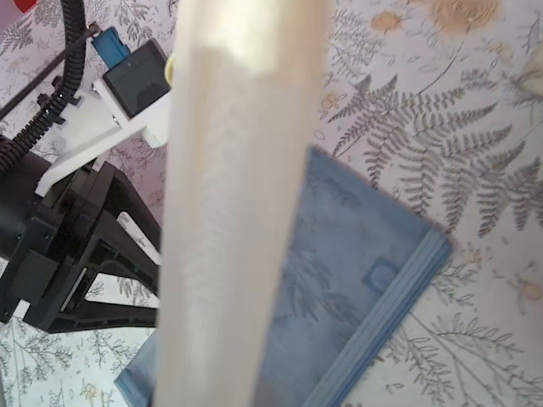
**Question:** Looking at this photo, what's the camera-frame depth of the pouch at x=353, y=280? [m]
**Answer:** About 0.314 meters.

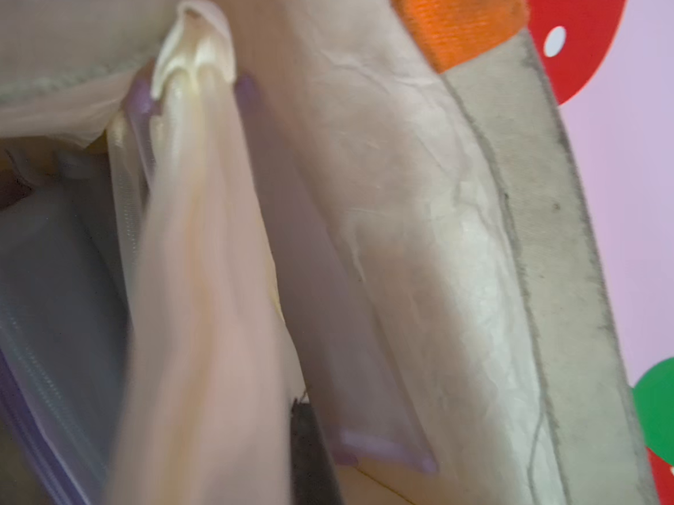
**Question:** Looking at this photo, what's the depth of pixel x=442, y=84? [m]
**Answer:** About 0.145 meters.

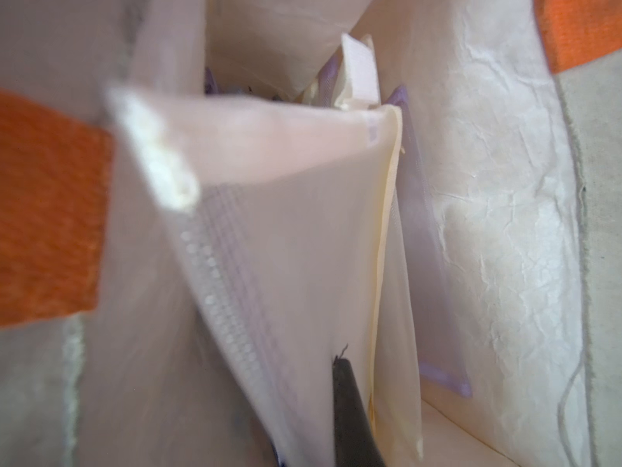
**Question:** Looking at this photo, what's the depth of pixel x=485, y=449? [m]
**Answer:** About 0.168 meters.

